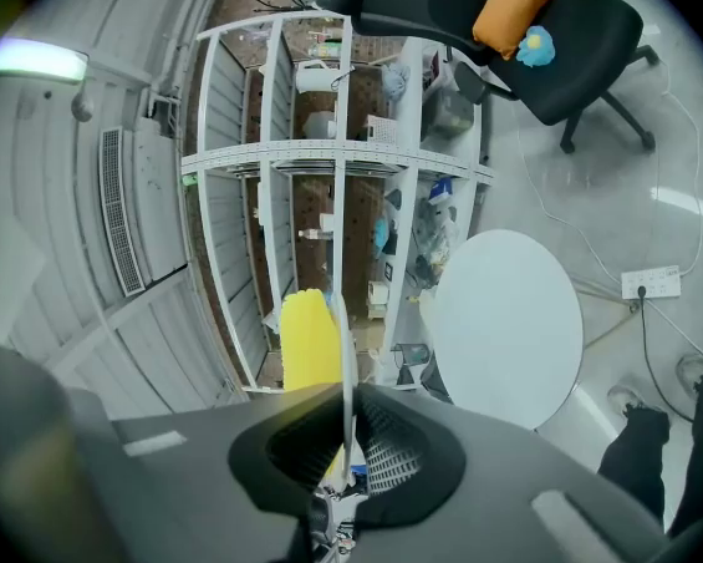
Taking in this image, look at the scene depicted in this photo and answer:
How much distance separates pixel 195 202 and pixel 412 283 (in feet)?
7.25

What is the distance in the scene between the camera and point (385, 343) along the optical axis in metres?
1.45

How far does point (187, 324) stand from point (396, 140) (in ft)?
9.15

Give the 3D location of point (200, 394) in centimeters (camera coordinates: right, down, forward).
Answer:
(-202.0, 147.1, 186.0)

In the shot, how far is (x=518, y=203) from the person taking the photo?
80.1 cm

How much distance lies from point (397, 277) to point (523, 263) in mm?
951

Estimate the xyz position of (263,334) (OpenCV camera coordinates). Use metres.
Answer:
(-1.010, 0.595, 1.977)

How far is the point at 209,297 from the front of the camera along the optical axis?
1.81 metres

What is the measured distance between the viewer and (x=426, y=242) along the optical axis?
1.42 metres

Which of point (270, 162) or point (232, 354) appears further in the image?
point (232, 354)

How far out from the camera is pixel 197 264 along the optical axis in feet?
5.36

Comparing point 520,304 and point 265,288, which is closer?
point 520,304

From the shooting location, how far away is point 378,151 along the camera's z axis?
0.91 meters

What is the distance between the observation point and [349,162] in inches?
54.25

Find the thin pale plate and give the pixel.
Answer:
(344, 339)

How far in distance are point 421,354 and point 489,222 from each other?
1167mm

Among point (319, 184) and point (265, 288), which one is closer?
point (319, 184)

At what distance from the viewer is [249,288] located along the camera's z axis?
1.63 metres
